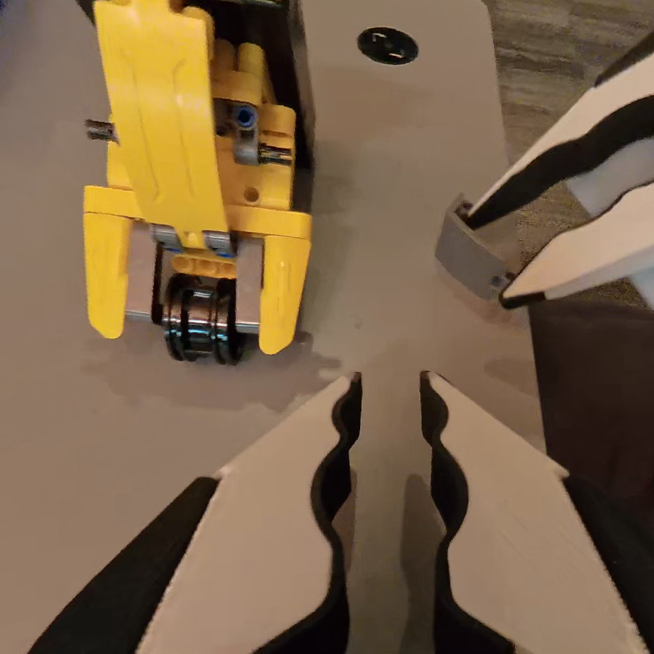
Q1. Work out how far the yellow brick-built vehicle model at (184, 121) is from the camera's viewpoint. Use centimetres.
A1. Approx. 14.6 cm

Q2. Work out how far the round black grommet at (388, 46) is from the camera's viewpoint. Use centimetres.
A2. Approx. 32.3 cm

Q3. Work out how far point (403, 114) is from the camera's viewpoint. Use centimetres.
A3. Approx. 28.8 cm

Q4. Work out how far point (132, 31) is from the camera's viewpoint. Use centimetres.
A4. Approx. 13.9 cm

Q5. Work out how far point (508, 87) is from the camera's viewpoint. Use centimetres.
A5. Approx. 164.6 cm

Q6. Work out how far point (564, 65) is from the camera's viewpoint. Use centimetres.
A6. Approx. 173.2 cm

